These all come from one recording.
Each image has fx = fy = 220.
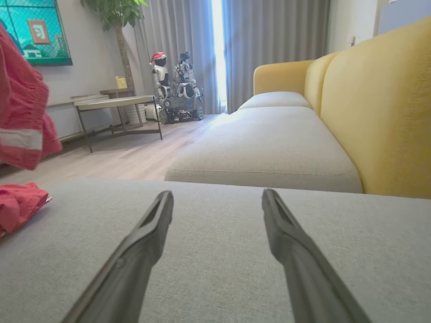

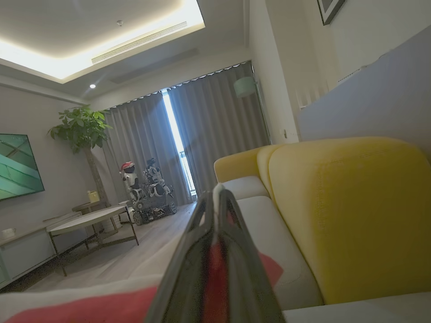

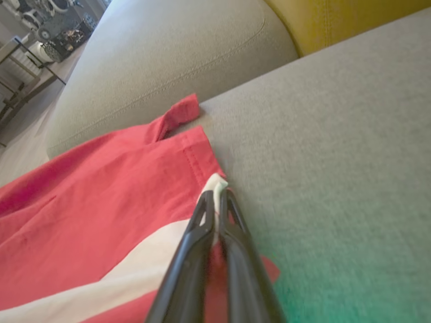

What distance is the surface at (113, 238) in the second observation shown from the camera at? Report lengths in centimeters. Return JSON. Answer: {"result_cm": 284.9}
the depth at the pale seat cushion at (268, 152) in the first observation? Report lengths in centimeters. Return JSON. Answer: {"result_cm": 65.1}
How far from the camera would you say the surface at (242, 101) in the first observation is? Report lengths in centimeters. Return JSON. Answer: {"result_cm": 373.2}
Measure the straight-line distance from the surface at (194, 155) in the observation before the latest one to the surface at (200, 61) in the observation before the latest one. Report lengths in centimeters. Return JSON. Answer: {"result_cm": 160.8}
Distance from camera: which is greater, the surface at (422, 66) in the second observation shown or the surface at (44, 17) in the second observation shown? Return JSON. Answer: {"result": "surface at (44, 17) in the second observation shown"}
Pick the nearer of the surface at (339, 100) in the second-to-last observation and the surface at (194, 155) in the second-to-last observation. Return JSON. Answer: {"result": "surface at (339, 100) in the second-to-last observation"}
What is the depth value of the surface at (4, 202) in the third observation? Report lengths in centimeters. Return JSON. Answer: {"result_cm": 21.7}
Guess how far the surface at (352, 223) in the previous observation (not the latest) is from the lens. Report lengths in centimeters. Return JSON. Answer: {"result_cm": 51.7}
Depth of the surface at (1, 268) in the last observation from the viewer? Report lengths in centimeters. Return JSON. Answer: {"result_cm": 15.6}
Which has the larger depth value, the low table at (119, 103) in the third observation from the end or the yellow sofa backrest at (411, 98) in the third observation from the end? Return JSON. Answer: {"result": "low table"}
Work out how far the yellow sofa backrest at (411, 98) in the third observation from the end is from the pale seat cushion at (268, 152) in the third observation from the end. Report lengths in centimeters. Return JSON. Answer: {"result_cm": 33.2}
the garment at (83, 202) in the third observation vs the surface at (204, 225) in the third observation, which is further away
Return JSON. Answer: {"result": "garment at (83, 202) in the third observation"}
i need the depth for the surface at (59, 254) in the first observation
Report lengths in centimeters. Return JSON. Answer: {"result_cm": 27.7}
